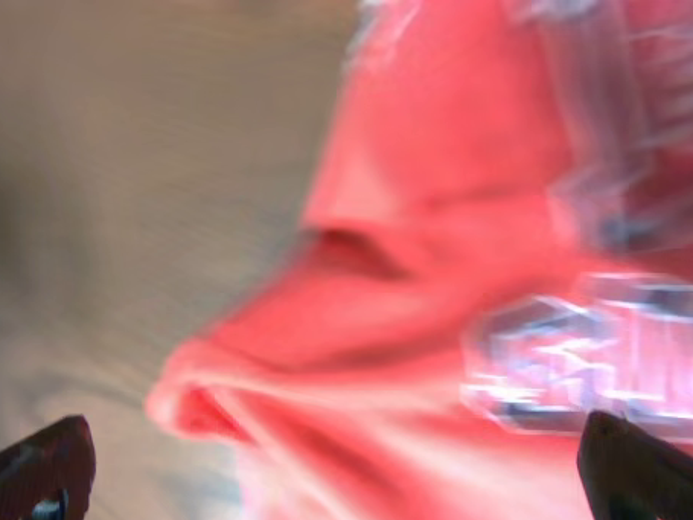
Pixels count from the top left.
- Would you say the red cloth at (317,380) is less than 3 inches from the gripper's fingertips? (yes/no)
= no
